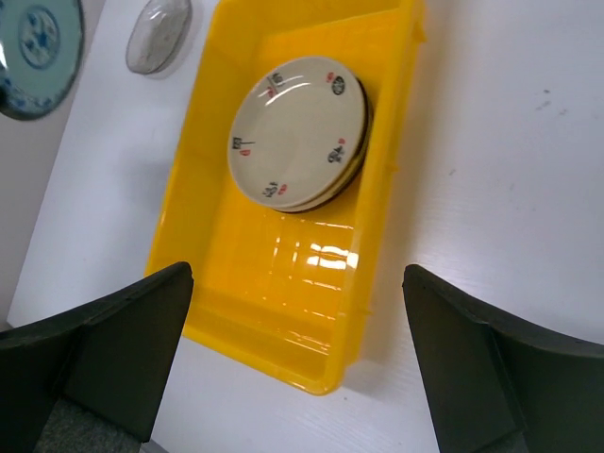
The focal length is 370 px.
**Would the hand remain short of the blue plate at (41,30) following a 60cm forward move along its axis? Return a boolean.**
false

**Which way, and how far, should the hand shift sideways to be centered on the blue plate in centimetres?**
Close to 24.0cm left.

